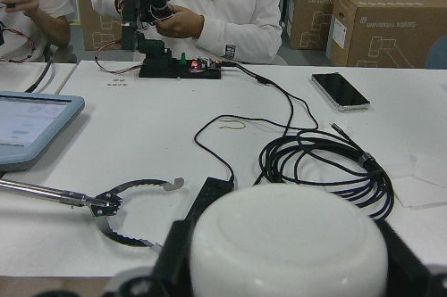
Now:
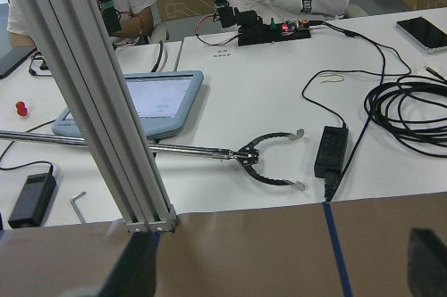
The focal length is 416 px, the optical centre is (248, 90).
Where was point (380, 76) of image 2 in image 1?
[284, 128]
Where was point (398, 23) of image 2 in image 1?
[313, 76]
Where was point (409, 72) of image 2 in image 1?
[316, 128]
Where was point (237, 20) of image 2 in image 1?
[140, 47]
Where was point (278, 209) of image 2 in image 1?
[111, 279]
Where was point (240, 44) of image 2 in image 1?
[141, 75]
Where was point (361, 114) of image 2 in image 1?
[255, 168]
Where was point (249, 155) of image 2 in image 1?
[108, 204]
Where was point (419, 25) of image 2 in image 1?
[334, 81]
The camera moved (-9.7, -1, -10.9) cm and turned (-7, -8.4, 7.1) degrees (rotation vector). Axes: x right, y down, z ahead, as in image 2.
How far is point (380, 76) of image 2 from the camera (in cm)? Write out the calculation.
In image 1: (284, 128)
Lens distortion: small
Without the rotation = (284, 128) rotated by (7, 8.4, -7.1) degrees = (348, 69)
Disparity in x = 348 - 380 = -32 px
Pixels from centre = 348 - 248 = 100 px
Depth = (focal length * move right - pixels from centre * move ahead) / disparity = (416 * (-9.7) - 100 * (-10.9)) / (-32) = (-4035.2 - (-1090)) / (-32) = -2945.2 / (-32) = 92.0 cm
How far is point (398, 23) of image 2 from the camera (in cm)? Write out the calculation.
In image 1: (313, 76)
Lens distortion: small
Without the rotation = (313, 76) rotated by (7, 8.4, -7.1) degrees = (373, 11)
Disparity in x = 373 - 398 = -25 px
Pixels from centre = 373 - 248 = 125 px
Depth = (focal length * move right - pixels from centre * move ahead) / disparity = (416 * (-9.7) - 125 * (-10.9)) / (-25) = (-4035.2 - (-1362.5)) / (-25) = -2672.7 / (-25) = 106.9 cm
